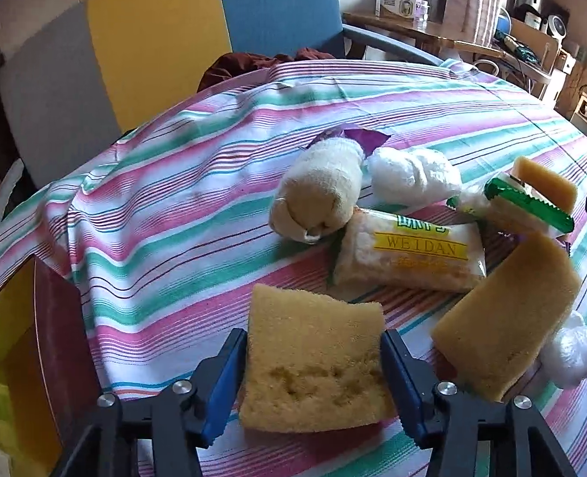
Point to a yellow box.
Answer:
(0, 350)

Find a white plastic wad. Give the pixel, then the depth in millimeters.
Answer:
(412, 175), 173 millimeters

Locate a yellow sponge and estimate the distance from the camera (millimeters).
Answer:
(315, 363), 104 millimeters

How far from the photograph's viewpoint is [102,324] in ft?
0.451

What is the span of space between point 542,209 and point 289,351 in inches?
5.42

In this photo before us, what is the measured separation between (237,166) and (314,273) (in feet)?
0.405

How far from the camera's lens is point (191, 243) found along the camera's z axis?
0.184 m

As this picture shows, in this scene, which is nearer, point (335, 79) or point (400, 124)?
point (400, 124)

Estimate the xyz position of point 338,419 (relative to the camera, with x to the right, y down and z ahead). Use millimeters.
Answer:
(17, 74, 93)

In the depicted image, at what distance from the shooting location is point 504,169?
0.230 m

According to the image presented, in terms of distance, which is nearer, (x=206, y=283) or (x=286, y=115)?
(x=206, y=283)

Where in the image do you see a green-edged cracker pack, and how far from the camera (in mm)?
(523, 203), 94 mm

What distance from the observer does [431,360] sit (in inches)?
5.00

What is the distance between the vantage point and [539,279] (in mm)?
85

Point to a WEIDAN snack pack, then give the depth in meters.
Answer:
(412, 253), 0.145 meters

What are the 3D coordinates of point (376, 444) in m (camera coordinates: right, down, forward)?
(0.040, 0.101, 0.102)

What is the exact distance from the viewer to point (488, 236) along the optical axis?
0.172 m

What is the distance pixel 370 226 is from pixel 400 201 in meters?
0.044

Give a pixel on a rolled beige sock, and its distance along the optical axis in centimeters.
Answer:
[320,190], 14.8 centimeters

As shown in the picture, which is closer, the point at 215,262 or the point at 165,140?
the point at 215,262

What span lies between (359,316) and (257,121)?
22.0cm

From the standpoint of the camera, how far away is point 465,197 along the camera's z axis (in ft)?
0.548

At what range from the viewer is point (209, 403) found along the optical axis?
0.067m
